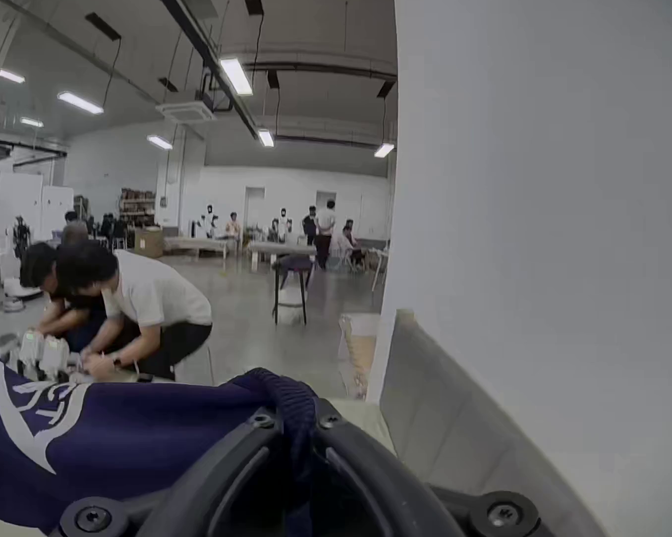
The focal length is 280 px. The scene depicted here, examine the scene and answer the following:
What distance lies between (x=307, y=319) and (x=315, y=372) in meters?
1.349

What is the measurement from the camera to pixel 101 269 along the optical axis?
84.9cm

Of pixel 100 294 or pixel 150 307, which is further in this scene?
pixel 100 294

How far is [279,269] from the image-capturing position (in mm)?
3012

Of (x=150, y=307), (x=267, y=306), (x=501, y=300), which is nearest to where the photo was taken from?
(x=501, y=300)

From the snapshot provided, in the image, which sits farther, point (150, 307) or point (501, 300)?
point (150, 307)

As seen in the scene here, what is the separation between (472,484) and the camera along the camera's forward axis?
388 mm

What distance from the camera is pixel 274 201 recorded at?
24.001ft

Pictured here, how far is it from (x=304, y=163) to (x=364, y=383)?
6728 millimetres

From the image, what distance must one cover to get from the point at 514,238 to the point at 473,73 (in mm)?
468

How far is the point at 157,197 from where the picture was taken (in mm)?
6924

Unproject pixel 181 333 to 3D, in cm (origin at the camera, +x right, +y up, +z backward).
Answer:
(-72.4, -30.5, -116.8)

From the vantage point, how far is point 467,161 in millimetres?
676

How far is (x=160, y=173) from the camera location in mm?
6846

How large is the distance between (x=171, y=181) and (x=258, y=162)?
2605 millimetres

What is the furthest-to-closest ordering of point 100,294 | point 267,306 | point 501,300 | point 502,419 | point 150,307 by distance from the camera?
point 267,306 > point 100,294 > point 150,307 > point 501,300 > point 502,419

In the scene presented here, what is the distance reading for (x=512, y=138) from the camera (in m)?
0.476

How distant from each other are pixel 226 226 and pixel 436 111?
721.8 centimetres

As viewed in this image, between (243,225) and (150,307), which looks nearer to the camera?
(150,307)

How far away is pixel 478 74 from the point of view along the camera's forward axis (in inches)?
22.19

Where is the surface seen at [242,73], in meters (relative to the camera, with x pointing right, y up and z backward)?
(-1.336, 3.048, -3.523)

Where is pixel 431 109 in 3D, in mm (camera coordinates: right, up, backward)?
(363, 576, -902)

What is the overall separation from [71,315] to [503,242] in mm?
1833
